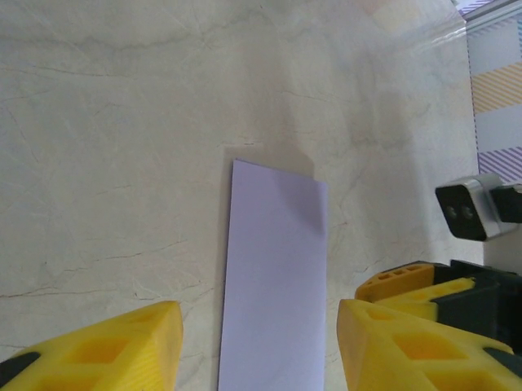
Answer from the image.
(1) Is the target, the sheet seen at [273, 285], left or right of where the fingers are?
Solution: right
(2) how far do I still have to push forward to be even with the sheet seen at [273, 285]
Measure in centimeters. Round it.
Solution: 10 cm
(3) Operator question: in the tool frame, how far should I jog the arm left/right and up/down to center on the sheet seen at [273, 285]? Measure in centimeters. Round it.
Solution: 1 cm right and 8 cm down
